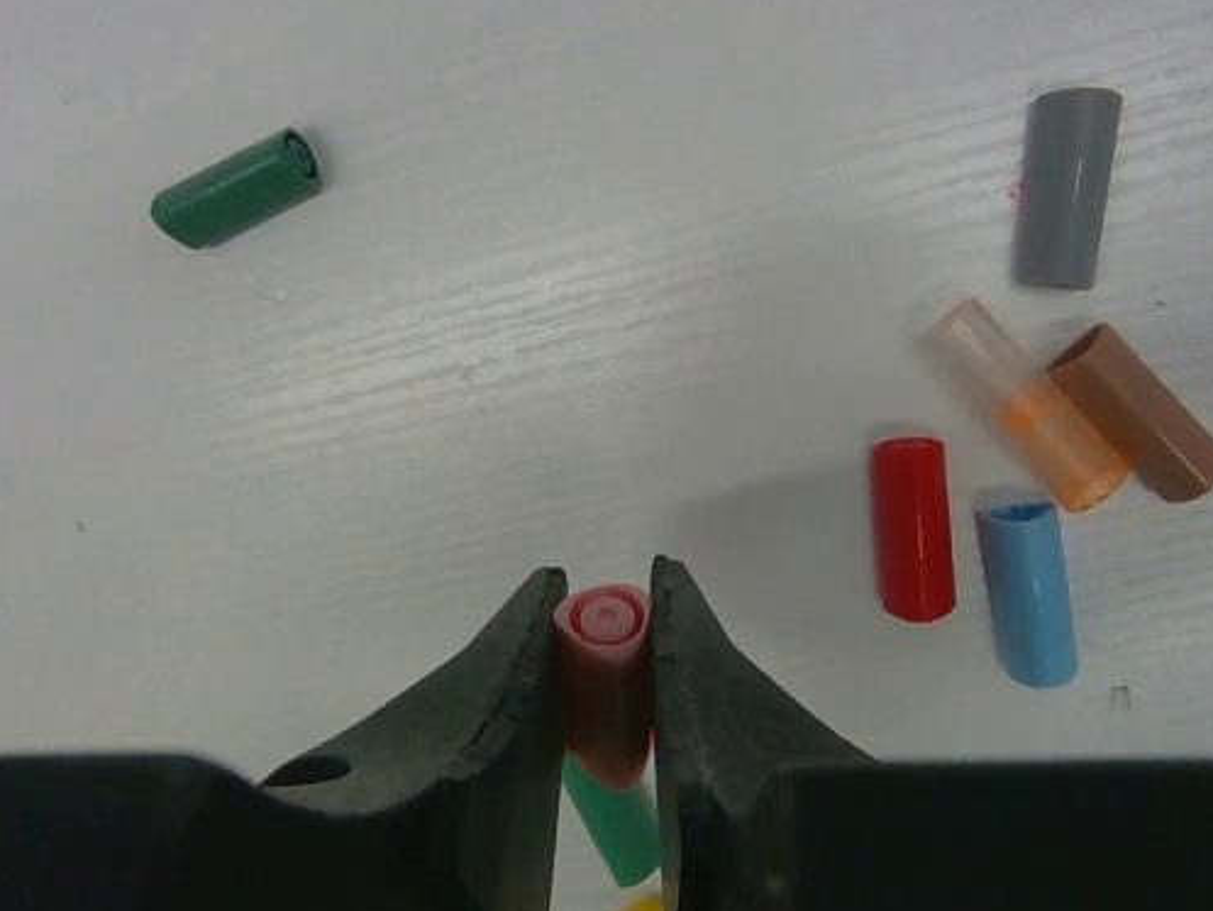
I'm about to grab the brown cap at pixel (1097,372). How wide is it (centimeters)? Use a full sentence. The estimated width of the brown cap at pixel (1097,372) is 1.2 centimetres.
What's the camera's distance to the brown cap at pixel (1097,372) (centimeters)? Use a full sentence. The image puts the brown cap at pixel (1097,372) at a depth of 15.3 centimetres.
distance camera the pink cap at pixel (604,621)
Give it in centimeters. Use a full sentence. The distance from the camera to the pink cap at pixel (604,621) comes out to 12.2 centimetres.
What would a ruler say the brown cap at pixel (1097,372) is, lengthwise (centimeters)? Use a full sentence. Physically, the brown cap at pixel (1097,372) is about 3.1 centimetres in length.
